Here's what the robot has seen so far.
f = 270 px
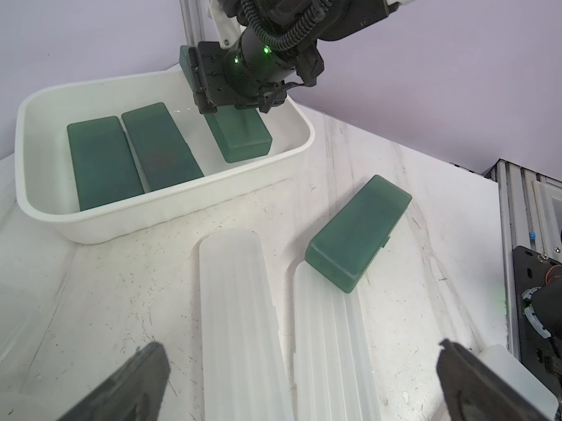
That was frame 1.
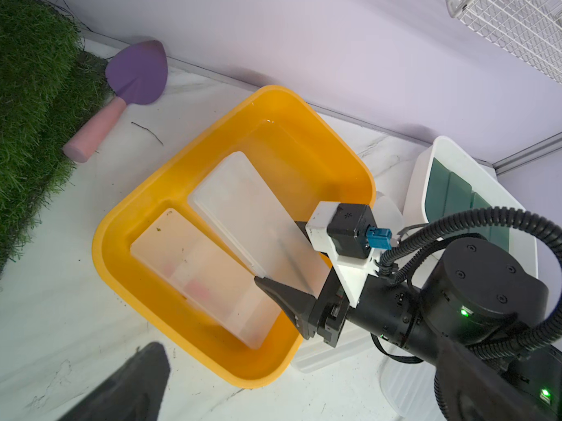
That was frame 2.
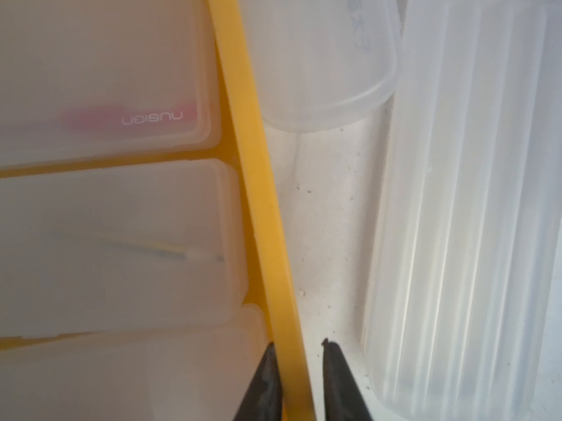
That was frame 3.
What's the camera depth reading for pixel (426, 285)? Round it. approx. 14 cm
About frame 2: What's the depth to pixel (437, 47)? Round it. approx. 44 cm
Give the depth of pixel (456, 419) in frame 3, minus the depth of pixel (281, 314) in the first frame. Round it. -18 cm
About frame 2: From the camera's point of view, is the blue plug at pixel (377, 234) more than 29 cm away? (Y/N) N
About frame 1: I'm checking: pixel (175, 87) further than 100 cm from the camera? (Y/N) N
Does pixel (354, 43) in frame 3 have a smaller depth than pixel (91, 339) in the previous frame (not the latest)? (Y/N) Y
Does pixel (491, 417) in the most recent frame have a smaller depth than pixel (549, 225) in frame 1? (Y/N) Y
